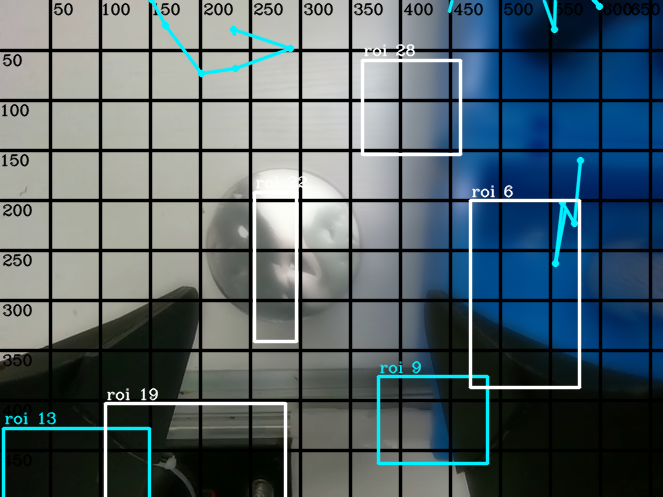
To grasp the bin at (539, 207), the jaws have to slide right.
